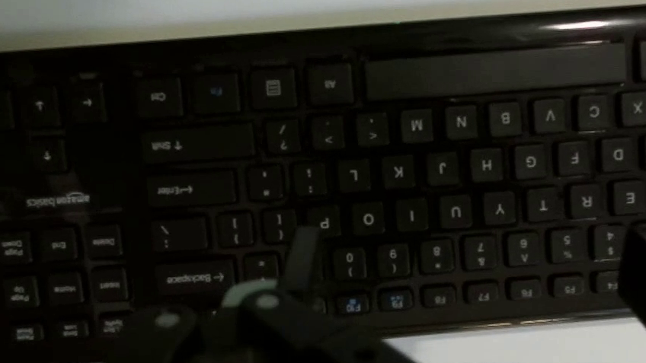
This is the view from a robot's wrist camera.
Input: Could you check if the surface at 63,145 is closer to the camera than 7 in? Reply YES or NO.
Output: NO.
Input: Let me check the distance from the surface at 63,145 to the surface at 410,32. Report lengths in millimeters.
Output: About 152 mm.
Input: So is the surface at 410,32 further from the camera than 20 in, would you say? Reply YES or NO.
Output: NO.
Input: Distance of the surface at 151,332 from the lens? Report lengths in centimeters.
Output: About 10.5 cm.
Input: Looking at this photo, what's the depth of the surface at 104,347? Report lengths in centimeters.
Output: About 24.9 cm.
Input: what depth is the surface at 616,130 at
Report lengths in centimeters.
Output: About 23.1 cm.
